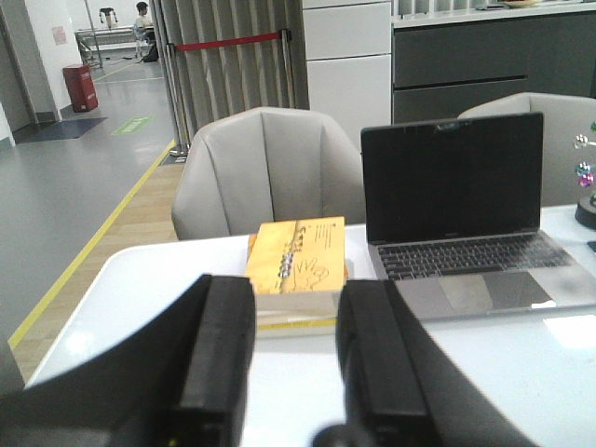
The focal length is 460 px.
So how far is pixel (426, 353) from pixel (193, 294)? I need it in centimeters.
5.2
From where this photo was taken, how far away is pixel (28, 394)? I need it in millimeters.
64
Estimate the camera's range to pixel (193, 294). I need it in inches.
4.1
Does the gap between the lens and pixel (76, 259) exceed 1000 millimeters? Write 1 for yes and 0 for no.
1
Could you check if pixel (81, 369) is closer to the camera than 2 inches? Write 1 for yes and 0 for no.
0
